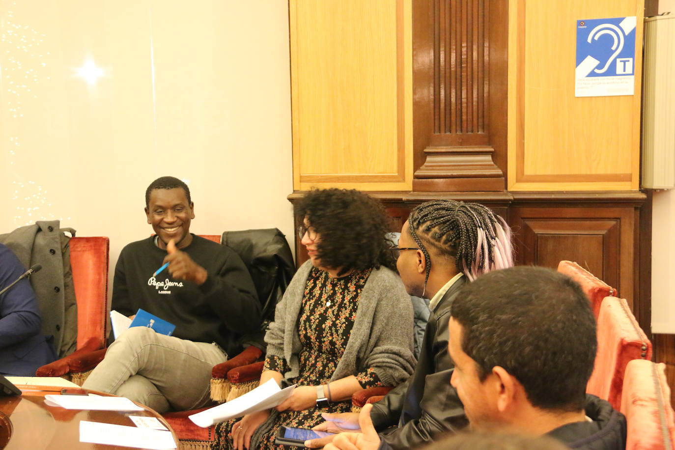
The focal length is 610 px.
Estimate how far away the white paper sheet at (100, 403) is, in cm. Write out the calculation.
Opposite edges: (45, 403), (140, 406)
Physical span across the view ≈ 29.2 cm
Span in the image = √((140 - 45)² + (406 - 403)²) = 95 px
Distance = focal length · physical span / span in the image = 610 · 29.2 / 95 = 187.5 cm
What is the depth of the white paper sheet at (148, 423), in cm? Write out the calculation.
Opposite edges: (129, 415), (168, 430)
Physical span across the view ≈ 12.0 cm
Span in the image = √((168 - 129)² + (430 - 415)²) = 42 px
Distance = focal length · physical span / span in the image = 610 · 12.0 / 42 = 174.3 cm
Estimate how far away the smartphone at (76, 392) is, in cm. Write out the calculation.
Opposite edges: (60, 392), (88, 393)
Physical span across the view ≈ 9.2 cm
Span in the image = √((88 - 60)² + (393 - 392)²) = 28 px
Distance = focal length · physical span / span in the image = 610 · 9.2 / 28 = 200.4 cm
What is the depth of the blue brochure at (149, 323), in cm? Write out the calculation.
Opposite edges: (132, 320), (175, 329)
Physical span across the view ≈ 19.4 cm
Span in the image = √((175 - 132)² + (329 - 320)²) = 44 px
Distance = focal length · physical span / span in the image = 610 · 19.4 / 44 = 269.0 cm
